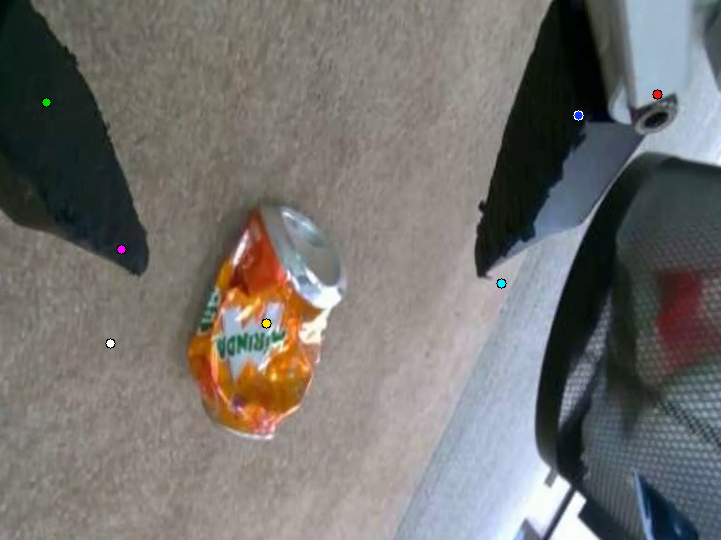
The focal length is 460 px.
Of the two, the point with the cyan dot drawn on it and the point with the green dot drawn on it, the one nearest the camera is the point with the green dot drawn on it.
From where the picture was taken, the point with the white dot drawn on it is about 0.242m away.
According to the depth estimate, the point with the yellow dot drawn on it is 0.281m from the camera.
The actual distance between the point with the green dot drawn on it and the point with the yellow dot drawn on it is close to 0.197m.
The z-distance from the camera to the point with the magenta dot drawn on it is 0.116m.
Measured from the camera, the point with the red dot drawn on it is 0.076m away.
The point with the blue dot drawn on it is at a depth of 0.084m.
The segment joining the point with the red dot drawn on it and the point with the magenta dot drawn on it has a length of 0.119m.
